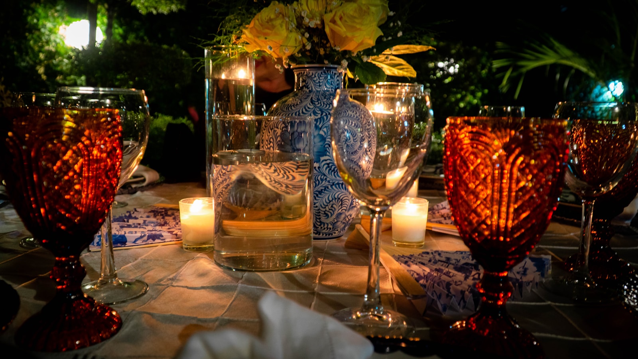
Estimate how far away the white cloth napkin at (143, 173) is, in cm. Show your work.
Endpoints: (149, 167), (133, 187)
Actual size ~ 8.3 cm
Size in pixels = sqrt((149 - 133)**2 + (187 - 167)**2) = 26 px
Focal length ~ 440 px
Depth = focal length * actual size / size in pixels = 440 * 8.3 / 26 = 140.5 cm
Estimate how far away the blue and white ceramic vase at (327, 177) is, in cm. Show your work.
Endpoints: (301, 65), (324, 239)
Actual size ~ 35.5 cm
Size in pixels = sqrt((324 - 301)**2 + (239 - 65)**2) = 176 px
Depth = focal length * actual size / size in pixels = 440 * 35.5 / 176 = 88.8 cm
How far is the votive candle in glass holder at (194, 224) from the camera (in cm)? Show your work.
Endpoints: (195, 197), (199, 251)
Actual size ~ 9.8 cm
Size in pixels = sqrt((199 - 195)**2 + (251 - 197)**2) = 54 px
Depth = focal length * actual size / size in pixels = 440 * 9.8 / 54 = 79.9 cm
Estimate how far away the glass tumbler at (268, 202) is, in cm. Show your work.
Endpoints: (262, 115), (262, 270)
Actual size ~ 25.1 cm
Size in pixels = 270 - 115 = 155 px
Depth = focal length * actual size / size in pixels = 440 * 25.1 / 155 = 71.3 cm
